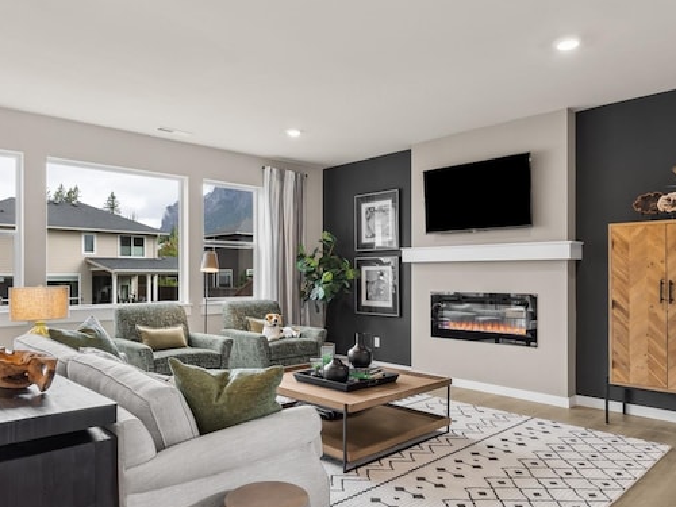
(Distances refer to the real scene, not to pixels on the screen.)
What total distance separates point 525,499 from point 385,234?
4082mm

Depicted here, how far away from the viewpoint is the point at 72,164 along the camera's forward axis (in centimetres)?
507

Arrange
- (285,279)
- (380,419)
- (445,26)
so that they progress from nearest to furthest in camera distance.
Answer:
1. (445,26)
2. (380,419)
3. (285,279)

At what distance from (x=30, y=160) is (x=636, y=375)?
17.9 feet

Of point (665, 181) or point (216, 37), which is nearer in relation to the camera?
point (216, 37)

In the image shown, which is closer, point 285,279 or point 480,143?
point 480,143

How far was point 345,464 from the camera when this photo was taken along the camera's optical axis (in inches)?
121

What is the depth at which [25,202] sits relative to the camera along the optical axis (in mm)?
4673

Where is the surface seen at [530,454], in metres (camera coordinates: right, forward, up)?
(1.26, 3.43, -1.32)

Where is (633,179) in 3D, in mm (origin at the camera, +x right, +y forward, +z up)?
(2510, 4525, 630)

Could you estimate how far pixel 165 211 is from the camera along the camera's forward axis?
581 centimetres

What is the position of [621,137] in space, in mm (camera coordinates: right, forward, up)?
(2448, 4610, 1004)

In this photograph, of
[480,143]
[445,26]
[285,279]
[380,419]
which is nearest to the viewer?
[445,26]

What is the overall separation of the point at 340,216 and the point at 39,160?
144 inches

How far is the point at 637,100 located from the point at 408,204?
2568 mm

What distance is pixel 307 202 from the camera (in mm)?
7124

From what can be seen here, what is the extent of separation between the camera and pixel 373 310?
6.64 m

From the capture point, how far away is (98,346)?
10.6 ft

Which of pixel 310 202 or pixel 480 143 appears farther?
pixel 310 202

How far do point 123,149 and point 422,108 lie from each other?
120 inches

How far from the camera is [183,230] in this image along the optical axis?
586 centimetres

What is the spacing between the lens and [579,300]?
15.8ft

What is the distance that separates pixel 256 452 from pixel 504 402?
348cm
